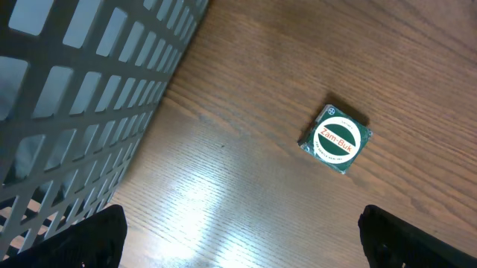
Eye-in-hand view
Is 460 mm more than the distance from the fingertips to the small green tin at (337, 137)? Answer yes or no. Yes
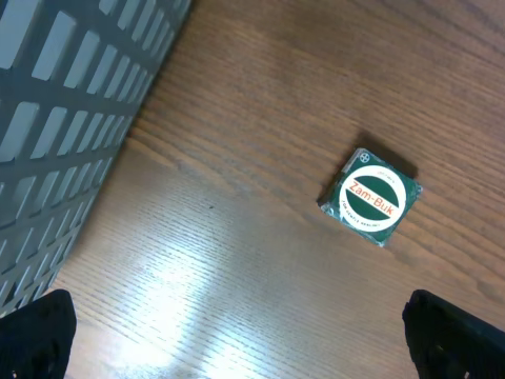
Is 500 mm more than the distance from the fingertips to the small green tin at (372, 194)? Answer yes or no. Yes
